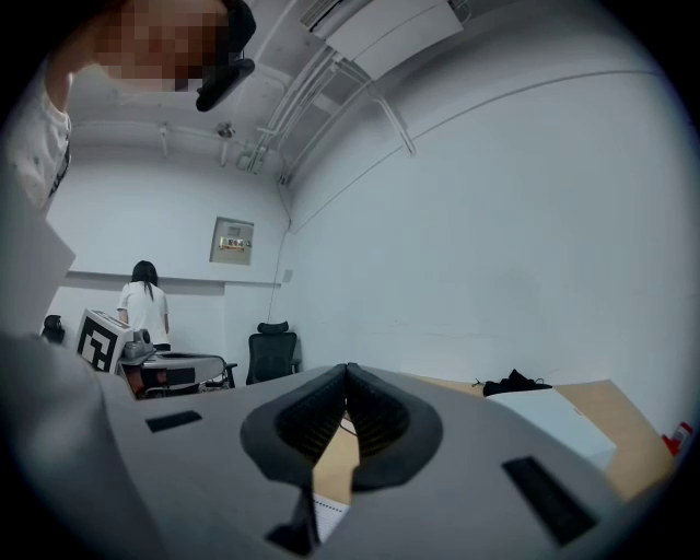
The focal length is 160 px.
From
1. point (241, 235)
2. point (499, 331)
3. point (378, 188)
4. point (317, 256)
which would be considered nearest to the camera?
point (499, 331)

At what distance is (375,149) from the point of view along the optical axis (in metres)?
1.03

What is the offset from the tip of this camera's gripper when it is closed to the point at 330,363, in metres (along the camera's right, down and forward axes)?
(-0.147, 0.610, 1.186)

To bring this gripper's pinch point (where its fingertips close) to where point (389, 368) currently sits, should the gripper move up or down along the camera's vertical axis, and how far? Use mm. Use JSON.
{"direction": "down", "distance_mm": 432}

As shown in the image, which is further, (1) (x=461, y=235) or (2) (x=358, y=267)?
(2) (x=358, y=267)

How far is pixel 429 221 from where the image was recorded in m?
0.76

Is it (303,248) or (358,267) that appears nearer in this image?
(358,267)

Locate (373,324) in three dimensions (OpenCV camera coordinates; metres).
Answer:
(0.147, 0.249, 0.994)

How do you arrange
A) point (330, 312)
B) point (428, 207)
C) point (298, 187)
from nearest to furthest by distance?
point (428, 207), point (330, 312), point (298, 187)

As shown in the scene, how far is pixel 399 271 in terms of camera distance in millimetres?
876

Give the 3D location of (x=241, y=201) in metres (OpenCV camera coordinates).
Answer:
(-1.316, -0.999, 1.685)

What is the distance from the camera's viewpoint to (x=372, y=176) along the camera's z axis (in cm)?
104.6

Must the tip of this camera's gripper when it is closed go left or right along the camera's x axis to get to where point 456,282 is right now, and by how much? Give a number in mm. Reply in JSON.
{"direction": "right", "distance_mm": 479}

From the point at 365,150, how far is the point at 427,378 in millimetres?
1594

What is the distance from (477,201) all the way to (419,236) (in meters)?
0.32

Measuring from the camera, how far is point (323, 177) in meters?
1.54

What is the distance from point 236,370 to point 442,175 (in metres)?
2.38

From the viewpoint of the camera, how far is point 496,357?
506 millimetres

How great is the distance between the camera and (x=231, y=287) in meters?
1.57

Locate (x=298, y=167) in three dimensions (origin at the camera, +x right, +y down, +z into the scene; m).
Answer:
(-0.667, -1.507, 1.844)

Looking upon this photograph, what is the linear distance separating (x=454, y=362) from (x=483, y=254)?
1.602ft

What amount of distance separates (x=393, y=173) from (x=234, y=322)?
197.6 centimetres

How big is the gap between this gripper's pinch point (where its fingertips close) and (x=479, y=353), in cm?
75.0

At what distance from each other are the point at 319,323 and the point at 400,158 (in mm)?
1396

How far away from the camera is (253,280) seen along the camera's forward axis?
1.71 m

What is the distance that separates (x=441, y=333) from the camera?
0.69 metres

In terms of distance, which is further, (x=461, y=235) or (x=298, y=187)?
(x=298, y=187)
